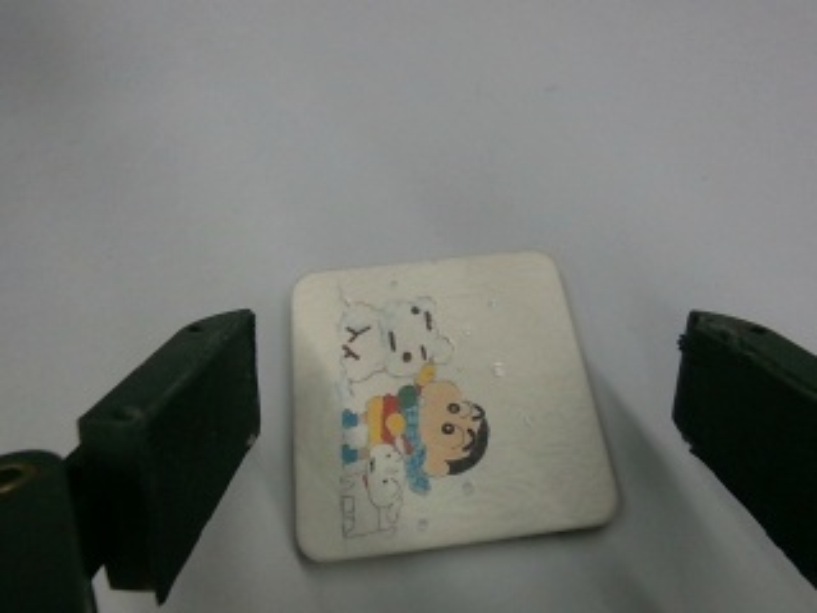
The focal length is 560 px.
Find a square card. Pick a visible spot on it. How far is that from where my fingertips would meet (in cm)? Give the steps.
Where the fingertips would meet: at (461, 348), depth ≈ 11.2 cm
Square card: at (450, 445), depth ≈ 10.2 cm
Ahead = object depth - fingertip depth = 10.2 - 11.2 = -1.0 cm
Right of the fingertips ≈ -0.3 cm
Down from the fingertips ≈ 1.7 cm
Straight-line distance = √(ahead² + right² + down²) = √((-1.0)² + (-0.3)² + 1.7²) = 2.0 cm
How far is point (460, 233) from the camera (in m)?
0.129
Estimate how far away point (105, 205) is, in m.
0.134
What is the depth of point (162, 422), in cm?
6.2
